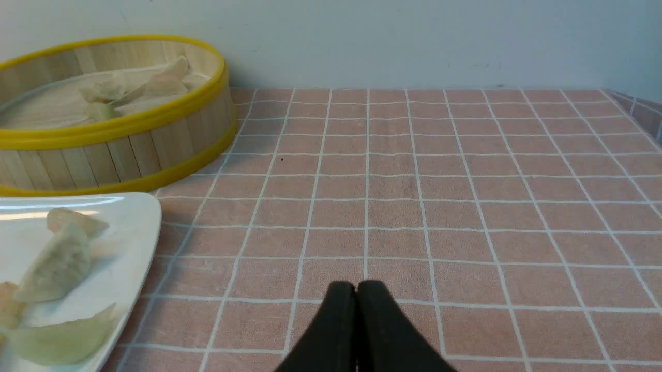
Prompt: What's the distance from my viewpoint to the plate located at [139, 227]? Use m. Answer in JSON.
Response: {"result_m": 0.368}

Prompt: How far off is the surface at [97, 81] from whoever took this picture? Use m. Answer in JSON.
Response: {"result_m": 0.567}

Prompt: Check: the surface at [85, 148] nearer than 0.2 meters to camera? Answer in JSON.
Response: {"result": false}

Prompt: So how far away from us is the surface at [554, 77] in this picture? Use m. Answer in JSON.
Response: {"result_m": 0.596}

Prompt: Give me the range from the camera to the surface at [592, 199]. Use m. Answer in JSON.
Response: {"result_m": 0.409}

